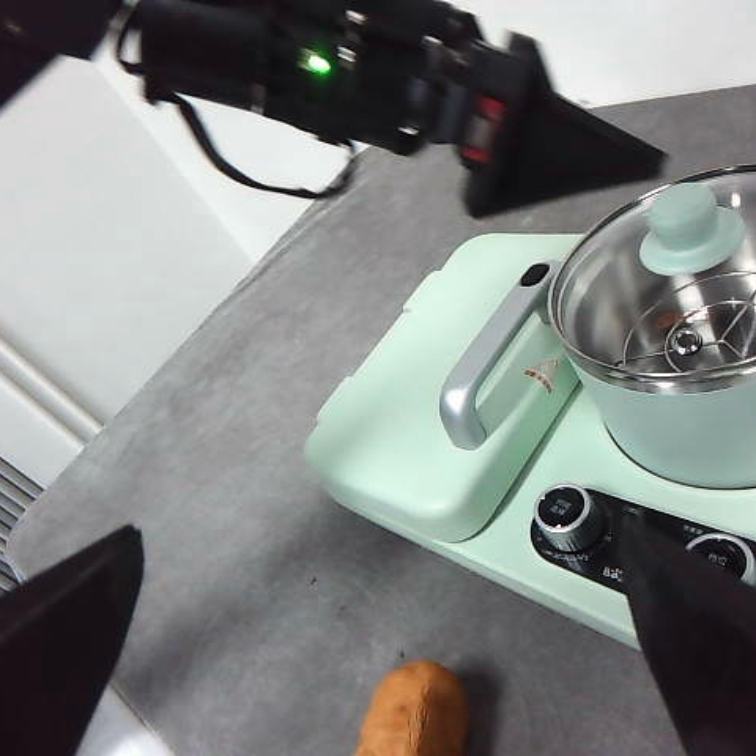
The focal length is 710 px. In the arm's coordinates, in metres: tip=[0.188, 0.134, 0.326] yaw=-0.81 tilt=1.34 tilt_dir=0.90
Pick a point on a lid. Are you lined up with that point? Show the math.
Lid: at (731, 271)
Going straight down, the gripper lands: below the picture
Gap right in the picture ≈ 0.111 m
Gap up in the picture ≈ 0.228 m
Picture right, in the arm's axes = (cos(yaw), sin(yaw)) = (cos(-0.81), sin(-0.81)) = (0.689, -0.724)
Picture up, in the arm's axes = (-sin(yaw), cos(yaw)) = (0.724, 0.689)
Move = gap right × picture right + gap up × picture up = 0.111 × (0.689, -0.724) + 0.228 × (0.724, 0.689) = (0.242, 0.077) m
Goal = tip + move = (0.188, 0.134) + (0.242, 0.077) = (0.430, 0.211) m
Distance to move = √(0.242² + 0.077²) = 0.254 m
Lined up (within 0.02 m)? 0.254 ≥ 0.02, so no
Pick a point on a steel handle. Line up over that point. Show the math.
Steel handle: at (457, 405)
Going straight down, the gripper lands: below the picture
Gap right in the picture ≈ -0.049 m
Gap up in the picture ≈ 0.249 m
Picture right, in the arm's axes = (cos(yaw), sin(yaw)) = (cos(-0.81), sin(-0.81)) = (0.689, -0.724)
Picture up, in the arm's axes = (-sin(yaw), cos(yaw)) = (0.724, 0.689)
Move = gap right × picture right + gap up × picture up = -0.049 × (0.689, -0.724) + 0.249 × (0.724, 0.689) = (0.147, 0.207) m
Goal = tip + move = (0.188, 0.134) + (0.147, 0.207) = (0.335, 0.341) m
Distance to move = √(0.147² + 0.207²) = 0.254 m
Lined up already (within 0.02 m)? 0.254 ≥ 0.02, so no
